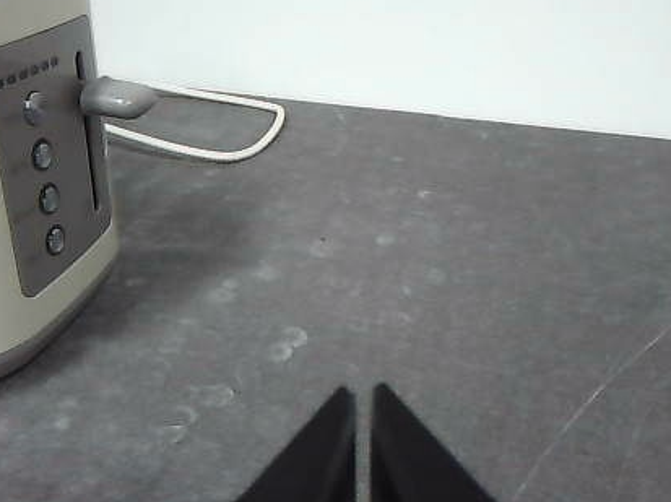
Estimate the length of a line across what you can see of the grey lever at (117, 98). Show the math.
Actual size: about 3.2 cm
Endpoints: (82, 94), (153, 103)
Size in the image = sqrt((153 - 82)^2 + (103 - 94)^2) = 72 px
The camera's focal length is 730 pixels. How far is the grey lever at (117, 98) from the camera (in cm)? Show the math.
Distance = focal length * actual size / size in the image = 730 * 3.2 / 72 = 32.4 cm
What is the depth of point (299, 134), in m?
0.671
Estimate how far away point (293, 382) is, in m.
0.355
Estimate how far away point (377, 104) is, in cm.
75.0
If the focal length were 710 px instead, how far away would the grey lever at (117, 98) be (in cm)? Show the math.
Distance = focal length * actual size / size in the image = 710 * 3.2 / 72 = 31.6 cm
